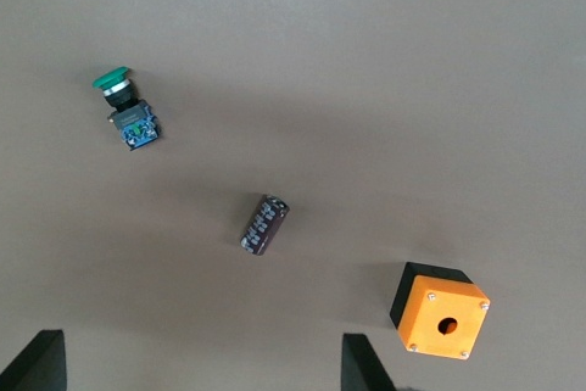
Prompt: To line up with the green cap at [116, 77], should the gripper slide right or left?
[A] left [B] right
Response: A

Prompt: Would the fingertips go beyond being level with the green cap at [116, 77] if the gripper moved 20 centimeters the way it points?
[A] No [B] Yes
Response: A

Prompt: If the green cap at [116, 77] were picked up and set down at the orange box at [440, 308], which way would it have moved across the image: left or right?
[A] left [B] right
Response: B

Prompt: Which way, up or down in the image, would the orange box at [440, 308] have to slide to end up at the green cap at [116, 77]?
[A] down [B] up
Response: B

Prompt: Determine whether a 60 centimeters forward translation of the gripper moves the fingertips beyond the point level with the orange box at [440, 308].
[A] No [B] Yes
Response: B

